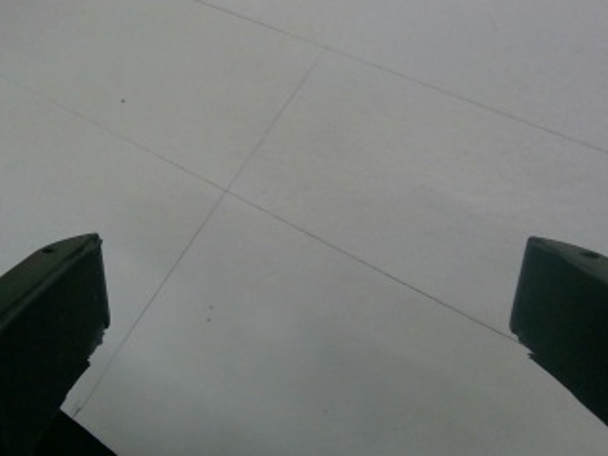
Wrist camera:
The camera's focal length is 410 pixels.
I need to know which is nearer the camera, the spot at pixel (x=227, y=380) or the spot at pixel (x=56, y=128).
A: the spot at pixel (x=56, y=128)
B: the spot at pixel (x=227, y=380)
B: the spot at pixel (x=227, y=380)
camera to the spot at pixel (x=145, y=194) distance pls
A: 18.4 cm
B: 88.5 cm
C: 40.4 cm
A: 18.4 cm
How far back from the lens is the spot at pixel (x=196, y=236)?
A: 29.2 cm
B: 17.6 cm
B: 17.6 cm
